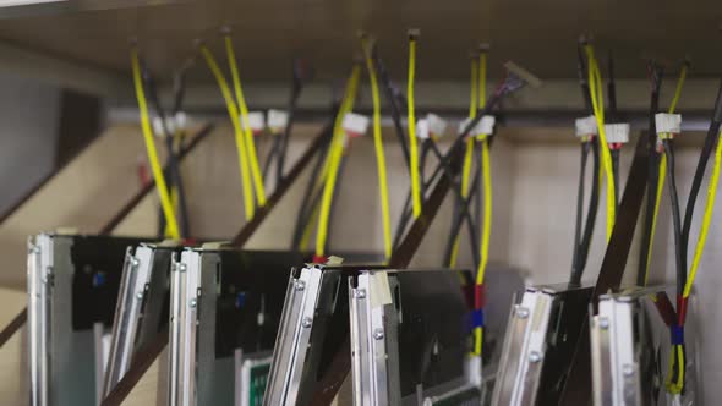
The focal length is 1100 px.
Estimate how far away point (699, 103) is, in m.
0.80
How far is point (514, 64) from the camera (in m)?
0.82
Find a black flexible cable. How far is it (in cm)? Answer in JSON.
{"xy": [651, 174], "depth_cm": 74.4}
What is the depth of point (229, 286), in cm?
73.4
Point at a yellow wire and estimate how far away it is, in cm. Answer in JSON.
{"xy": [379, 153], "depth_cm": 80.8}
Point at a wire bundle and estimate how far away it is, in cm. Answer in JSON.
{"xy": [151, 148], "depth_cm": 88.3}
